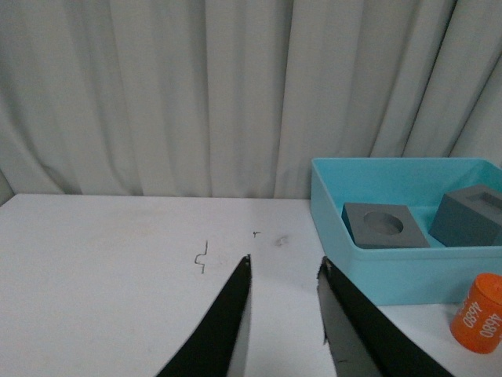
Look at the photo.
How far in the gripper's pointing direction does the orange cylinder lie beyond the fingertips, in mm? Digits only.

135

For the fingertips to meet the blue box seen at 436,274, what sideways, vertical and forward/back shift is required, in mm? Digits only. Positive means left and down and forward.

-204, 189, 183

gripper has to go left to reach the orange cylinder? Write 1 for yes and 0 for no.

0

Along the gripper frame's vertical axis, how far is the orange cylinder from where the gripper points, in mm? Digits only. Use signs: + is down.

212

